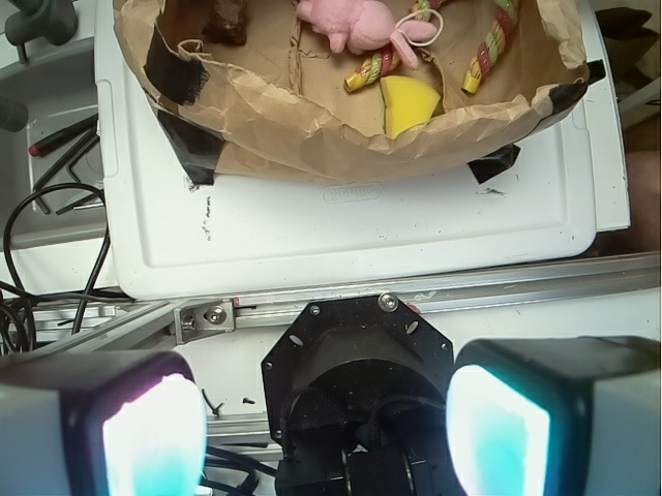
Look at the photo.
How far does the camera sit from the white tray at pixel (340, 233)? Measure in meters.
around 0.291 m
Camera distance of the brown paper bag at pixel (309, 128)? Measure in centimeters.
around 15.6 cm
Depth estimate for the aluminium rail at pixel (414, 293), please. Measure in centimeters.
around 29.2 cm
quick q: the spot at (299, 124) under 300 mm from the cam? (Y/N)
Y
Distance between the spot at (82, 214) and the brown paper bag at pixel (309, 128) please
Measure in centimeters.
around 36.1 cm
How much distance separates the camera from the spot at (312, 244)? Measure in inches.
around 11.5 in
